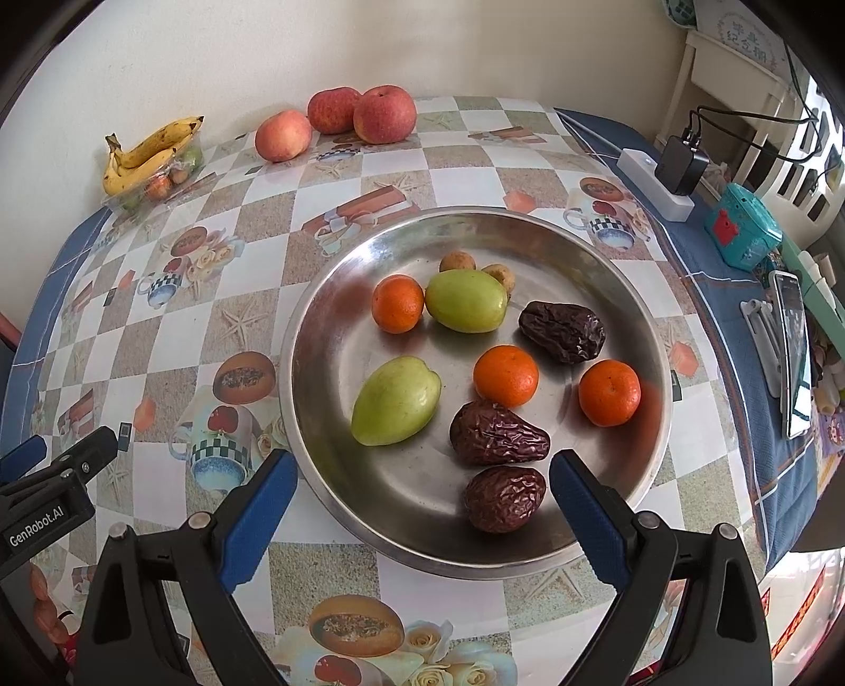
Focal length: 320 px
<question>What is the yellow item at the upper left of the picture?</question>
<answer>It is a bunch of bananas.</answer>
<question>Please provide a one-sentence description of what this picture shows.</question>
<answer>A two-jawed gripper is positioned over a table with a patterned covering, on which assorted fruit is arranged in a round metal tray and along the far edge.</answer>
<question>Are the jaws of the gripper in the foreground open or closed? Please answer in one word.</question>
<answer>Open</answer>
<question>Ignore everything else; how wide is the green fruit at column 466, row 299? Report lengths in metres.</question>
<answer>0.049</answer>
<question>Work out how far the round metal plate at column 629, row 327 is from the camera's viewpoint. Report lengths in metres.</question>
<answer>0.186</answer>
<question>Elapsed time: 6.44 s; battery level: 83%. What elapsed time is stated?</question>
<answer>6.44 s</answer>
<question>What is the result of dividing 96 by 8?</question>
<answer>Twelve</answer>
